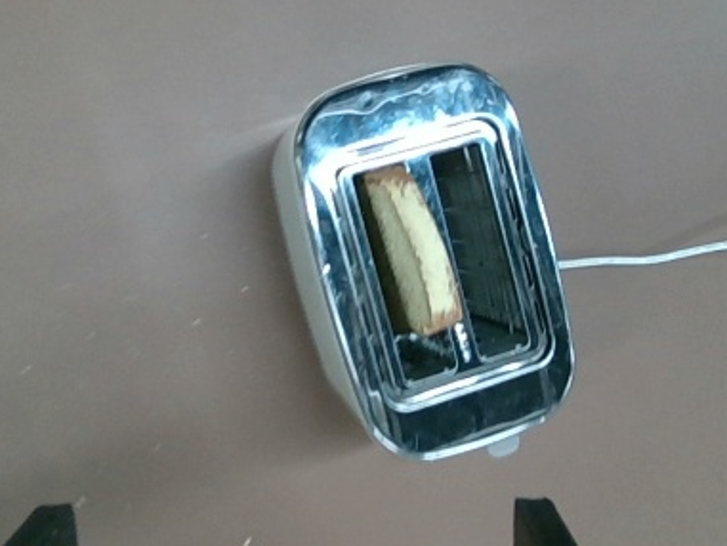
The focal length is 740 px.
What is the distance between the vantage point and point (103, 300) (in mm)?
602

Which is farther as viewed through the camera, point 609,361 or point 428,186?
point 609,361

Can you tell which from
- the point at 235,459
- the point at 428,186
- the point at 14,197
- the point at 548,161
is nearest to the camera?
the point at 428,186

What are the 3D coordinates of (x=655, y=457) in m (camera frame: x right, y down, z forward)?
(0.278, 0.175, 0.715)

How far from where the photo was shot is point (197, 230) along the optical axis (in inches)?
24.13

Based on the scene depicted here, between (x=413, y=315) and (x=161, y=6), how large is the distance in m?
0.343

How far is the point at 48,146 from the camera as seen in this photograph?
58.5cm

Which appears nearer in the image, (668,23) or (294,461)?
(294,461)

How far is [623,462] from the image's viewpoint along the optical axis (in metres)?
0.708

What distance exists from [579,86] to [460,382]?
1.108 ft

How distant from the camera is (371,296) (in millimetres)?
464

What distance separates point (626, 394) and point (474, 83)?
0.377m

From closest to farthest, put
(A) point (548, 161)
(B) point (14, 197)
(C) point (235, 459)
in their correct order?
1. (B) point (14, 197)
2. (C) point (235, 459)
3. (A) point (548, 161)

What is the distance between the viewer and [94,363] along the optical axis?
1.980 ft

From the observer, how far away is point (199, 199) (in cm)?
61.2

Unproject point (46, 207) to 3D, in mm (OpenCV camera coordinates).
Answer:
(-256, -53, 588)

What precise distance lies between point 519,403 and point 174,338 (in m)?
0.290

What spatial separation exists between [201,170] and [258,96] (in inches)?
3.12

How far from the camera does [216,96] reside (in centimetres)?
60.9

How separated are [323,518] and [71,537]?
20.72 inches

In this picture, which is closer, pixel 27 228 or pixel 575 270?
pixel 27 228

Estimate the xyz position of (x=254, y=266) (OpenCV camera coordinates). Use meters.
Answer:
(-0.092, -0.006, 0.625)

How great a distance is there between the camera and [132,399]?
61.1cm
